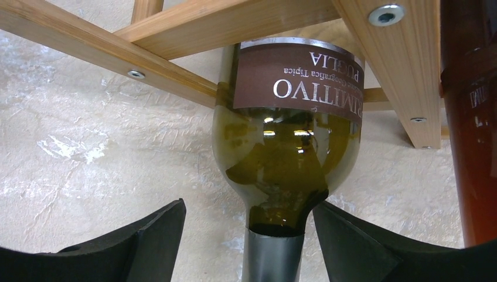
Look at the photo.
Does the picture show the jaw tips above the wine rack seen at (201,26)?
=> No
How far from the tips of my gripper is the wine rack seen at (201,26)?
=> 9.8 centimetres
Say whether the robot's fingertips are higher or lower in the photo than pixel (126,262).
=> Higher
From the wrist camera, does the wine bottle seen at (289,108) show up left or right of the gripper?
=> Right
